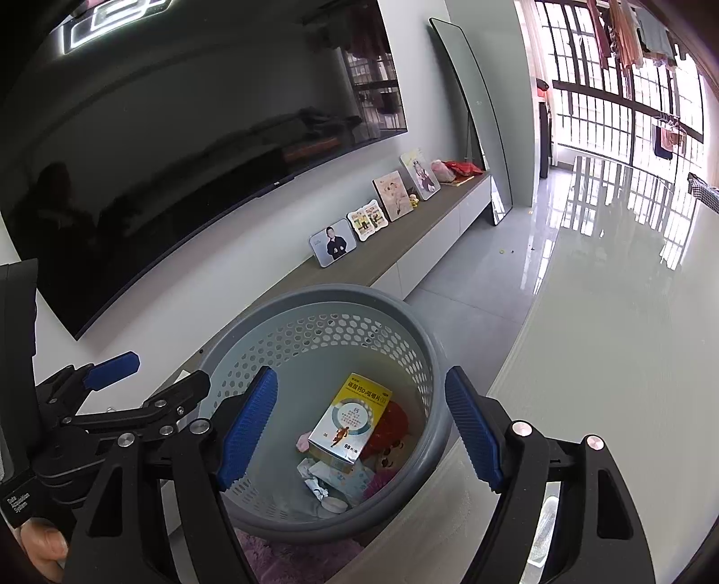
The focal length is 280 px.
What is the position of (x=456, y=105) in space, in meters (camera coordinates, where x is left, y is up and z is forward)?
(-0.624, 1.312, 1.368)

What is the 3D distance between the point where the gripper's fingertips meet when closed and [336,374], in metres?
0.25

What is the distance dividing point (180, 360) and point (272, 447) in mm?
581

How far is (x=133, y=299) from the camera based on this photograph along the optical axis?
1.863ft

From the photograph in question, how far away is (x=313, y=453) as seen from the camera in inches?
12.55

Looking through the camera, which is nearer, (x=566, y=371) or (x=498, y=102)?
(x=566, y=371)

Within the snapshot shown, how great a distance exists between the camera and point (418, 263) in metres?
1.03

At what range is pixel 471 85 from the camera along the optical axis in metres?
1.19

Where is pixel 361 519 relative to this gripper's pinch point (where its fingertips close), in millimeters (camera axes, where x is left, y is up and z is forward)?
(0, -92, 1)

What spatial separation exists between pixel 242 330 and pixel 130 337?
1.944 feet

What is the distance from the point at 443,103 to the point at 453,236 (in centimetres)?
91.8

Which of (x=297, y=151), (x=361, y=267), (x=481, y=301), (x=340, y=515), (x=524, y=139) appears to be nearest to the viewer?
(x=340, y=515)

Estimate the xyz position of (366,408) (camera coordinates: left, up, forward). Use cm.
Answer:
(-0.7, -12.7, 32.9)

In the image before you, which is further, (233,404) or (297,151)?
(297,151)

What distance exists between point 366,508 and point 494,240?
1706 millimetres

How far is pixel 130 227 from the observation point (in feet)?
1.49

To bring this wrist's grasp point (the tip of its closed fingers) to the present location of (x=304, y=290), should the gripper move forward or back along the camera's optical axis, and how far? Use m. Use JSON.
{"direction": "forward", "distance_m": 0.179}

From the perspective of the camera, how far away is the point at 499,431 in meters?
0.07

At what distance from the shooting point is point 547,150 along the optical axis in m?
1.98

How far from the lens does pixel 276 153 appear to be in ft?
2.22

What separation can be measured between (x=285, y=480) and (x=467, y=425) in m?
0.37

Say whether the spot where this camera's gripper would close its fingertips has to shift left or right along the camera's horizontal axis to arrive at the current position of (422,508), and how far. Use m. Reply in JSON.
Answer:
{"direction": "right", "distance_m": 0.032}

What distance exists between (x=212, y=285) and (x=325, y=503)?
68.2 cm

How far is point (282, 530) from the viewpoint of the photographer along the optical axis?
12.9 centimetres

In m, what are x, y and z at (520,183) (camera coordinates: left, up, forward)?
(-1.218, 0.940, 1.693)

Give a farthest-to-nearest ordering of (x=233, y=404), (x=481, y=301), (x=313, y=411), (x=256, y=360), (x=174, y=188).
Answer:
(x=481, y=301) → (x=174, y=188) → (x=313, y=411) → (x=256, y=360) → (x=233, y=404)

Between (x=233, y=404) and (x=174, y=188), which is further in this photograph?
(x=174, y=188)
